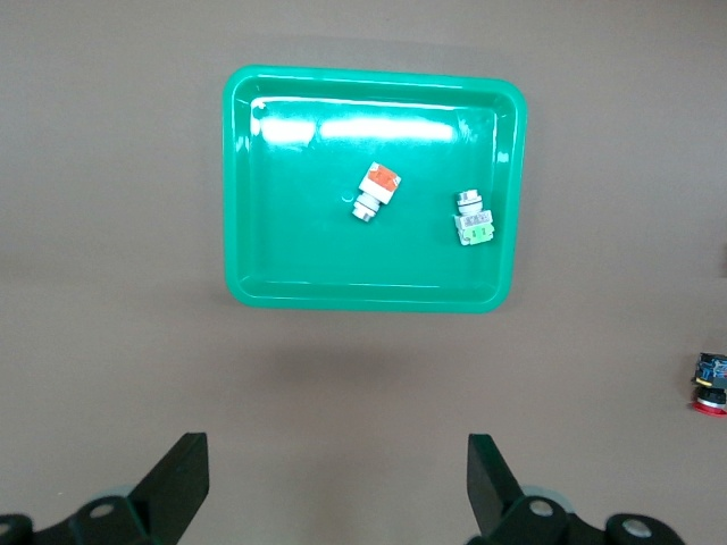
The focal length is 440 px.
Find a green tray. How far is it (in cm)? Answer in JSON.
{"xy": [303, 130], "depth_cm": 50.3}
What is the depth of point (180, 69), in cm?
48.5
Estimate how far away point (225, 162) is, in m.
0.472
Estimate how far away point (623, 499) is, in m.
0.614
